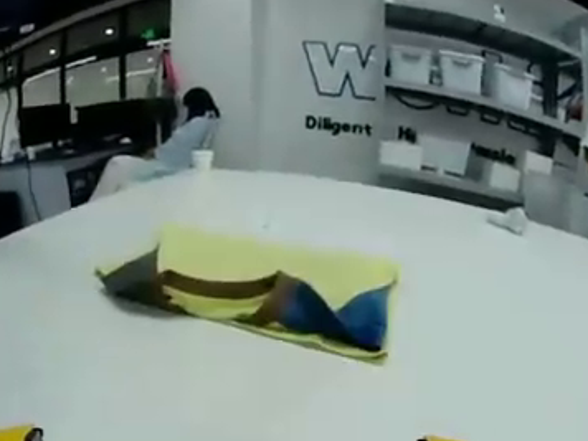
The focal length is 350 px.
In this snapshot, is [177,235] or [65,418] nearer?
[65,418]

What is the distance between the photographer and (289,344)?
0.312 metres

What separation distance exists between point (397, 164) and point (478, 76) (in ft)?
2.669

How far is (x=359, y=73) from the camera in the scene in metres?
2.563

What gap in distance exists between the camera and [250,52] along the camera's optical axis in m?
2.455

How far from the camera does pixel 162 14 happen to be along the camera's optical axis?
10.092 feet

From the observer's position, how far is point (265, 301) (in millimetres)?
336

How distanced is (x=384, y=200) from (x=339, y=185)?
18.2cm

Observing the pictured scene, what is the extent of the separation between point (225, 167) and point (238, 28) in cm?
114.6

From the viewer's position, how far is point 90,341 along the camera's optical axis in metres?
0.275

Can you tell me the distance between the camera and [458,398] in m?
0.252

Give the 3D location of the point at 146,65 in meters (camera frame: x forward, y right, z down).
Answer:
(3.285, -1.482, -1.748)

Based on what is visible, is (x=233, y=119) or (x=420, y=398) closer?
(x=420, y=398)

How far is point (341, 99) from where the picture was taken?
2.645 m

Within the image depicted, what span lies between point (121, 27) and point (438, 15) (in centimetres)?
320.7

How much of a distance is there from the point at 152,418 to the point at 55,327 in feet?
0.556

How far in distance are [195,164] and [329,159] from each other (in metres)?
1.802

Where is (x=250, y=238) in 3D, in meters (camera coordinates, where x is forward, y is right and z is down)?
(0.567, -0.071, 0.030)

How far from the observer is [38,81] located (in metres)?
3.577

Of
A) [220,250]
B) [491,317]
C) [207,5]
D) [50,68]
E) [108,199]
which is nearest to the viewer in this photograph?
[491,317]

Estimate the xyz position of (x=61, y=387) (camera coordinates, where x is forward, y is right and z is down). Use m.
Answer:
(0.211, -0.183, 0.131)

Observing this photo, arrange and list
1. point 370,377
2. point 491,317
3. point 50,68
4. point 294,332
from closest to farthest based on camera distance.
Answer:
1. point 370,377
2. point 294,332
3. point 491,317
4. point 50,68

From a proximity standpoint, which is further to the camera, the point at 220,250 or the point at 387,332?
the point at 220,250
